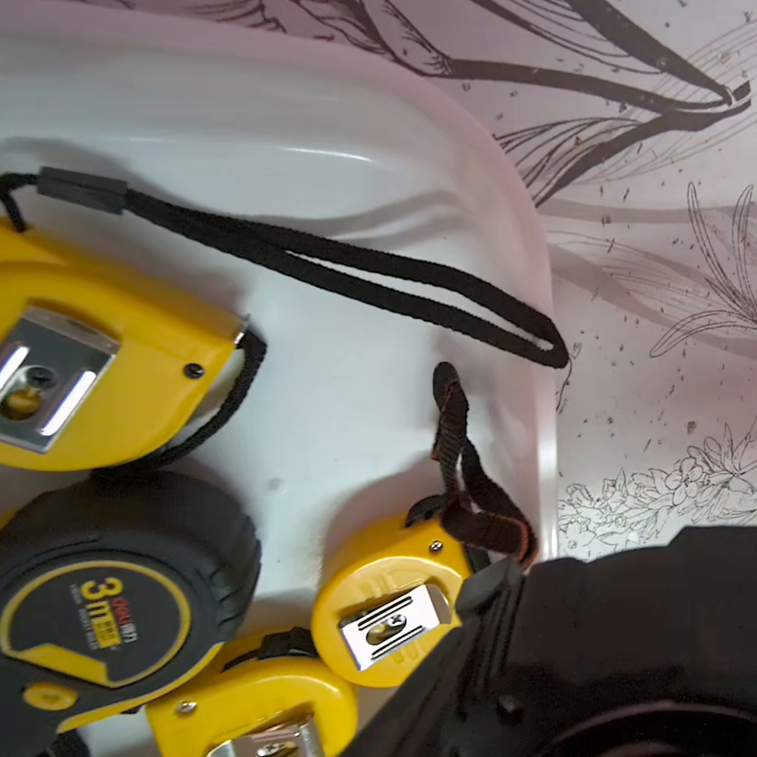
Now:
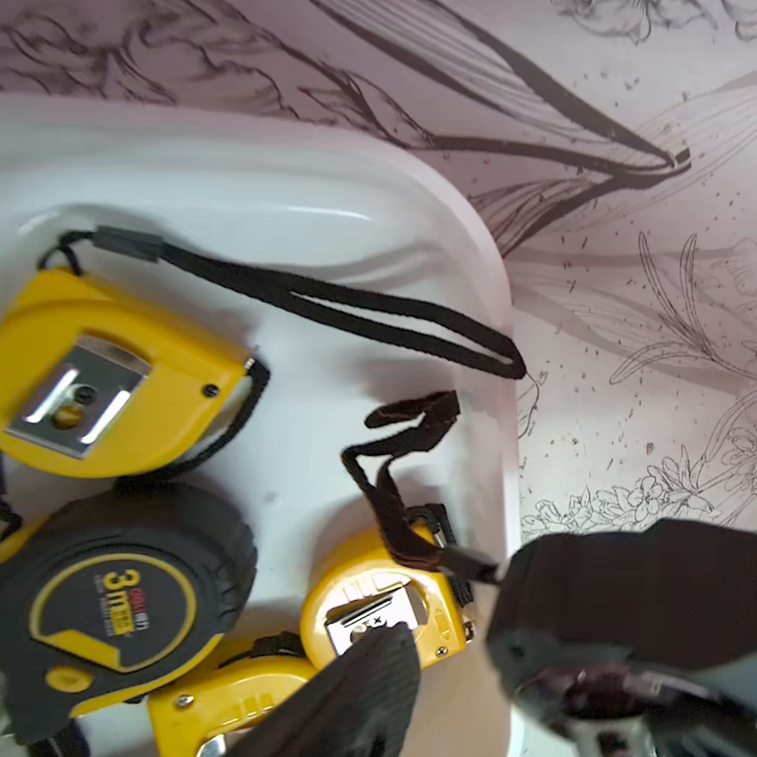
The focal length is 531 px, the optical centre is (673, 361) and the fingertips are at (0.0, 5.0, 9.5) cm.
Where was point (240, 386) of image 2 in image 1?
[230, 362]
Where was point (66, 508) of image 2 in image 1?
[35, 502]
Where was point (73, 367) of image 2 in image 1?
[22, 344]
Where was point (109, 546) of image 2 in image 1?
[84, 552]
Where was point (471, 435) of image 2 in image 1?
[498, 418]
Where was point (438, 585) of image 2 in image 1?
[462, 581]
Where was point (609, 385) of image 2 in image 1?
[649, 359]
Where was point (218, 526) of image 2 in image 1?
[213, 524]
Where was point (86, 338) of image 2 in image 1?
[35, 310]
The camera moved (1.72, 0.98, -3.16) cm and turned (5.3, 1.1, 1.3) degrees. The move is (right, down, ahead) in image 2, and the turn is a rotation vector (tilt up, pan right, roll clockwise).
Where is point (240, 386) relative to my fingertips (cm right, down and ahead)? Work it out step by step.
In image 1: (230, 362)
Lens distortion: small
Without the rotation = (230, 362) rotated by (-5.3, -1.1, -1.3) degrees = (211, 422)
Shift in y = 422 - 386 = 36 px
Pixels from centre = 422 - 361 = 61 px
Depth = (focal length * move down - pixels from centre * move ahead) / shift = (531 * 0.98 - 61 * (-3.16)) / 36 = (520.38 - (-192.76)) / 36 = 713.14 / 36 = 19.8 cm
Right of the camera = (x - centre x) * depth / focal length = (240 - 673) * 19.8 / 531 = -16.1 cm
Down from the camera = (y - centre y) * depth / focal length = (386 - 361) * 19.8 / 531 = 0.9 cm
Offset = (right, down, depth) - fingertips = (-16.1, 0.9, 19.8) - (0.0, 5.0, 9.5) = (-16.1, -4.1, 10.3) cm
Between the fingers? no
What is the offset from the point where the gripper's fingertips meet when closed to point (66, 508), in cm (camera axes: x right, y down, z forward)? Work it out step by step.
In image 1: (35, 502)
Lens distortion: small
Without the rotation = (35, 502) rotated by (-5.3, -1.1, -1.3) degrees = (-7, 576)
Shift in x = -7 - 66 = -73 px
Pixels from centre = -7 - 673 = -680 px
Depth = (focal length * move right - pixels from centre * move ahead) / shift = (531 * 1.72 - (-680) * (-3.16)) / (-73) = (913.32 - 2148.8) / (-73) = -1235.48 / (-73) = 16.9 cm
Right of the camera: about -19.4 cm
Down from the camera: about 4.4 cm
Offset = (right, down, depth) - fingertips = (-19.4, 4.4, 16.9) - (0.0, 5.0, 9.5) = (-19.4, -0.6, 7.4) cm
Between the fingers? no
